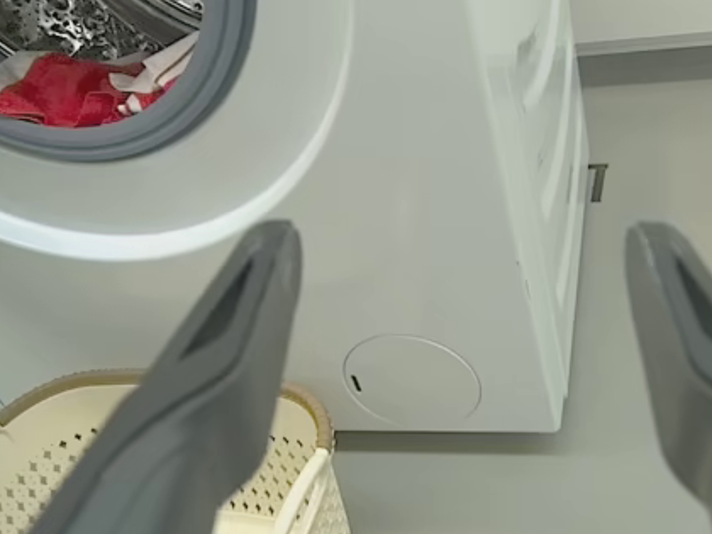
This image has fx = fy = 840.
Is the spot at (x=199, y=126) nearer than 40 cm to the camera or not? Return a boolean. false
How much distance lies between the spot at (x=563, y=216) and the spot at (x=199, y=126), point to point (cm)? 33.5 cm
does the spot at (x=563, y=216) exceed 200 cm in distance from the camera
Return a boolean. false
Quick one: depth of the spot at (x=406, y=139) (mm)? 515 mm
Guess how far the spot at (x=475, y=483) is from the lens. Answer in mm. 671 mm
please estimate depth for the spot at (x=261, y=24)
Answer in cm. 51.1 cm
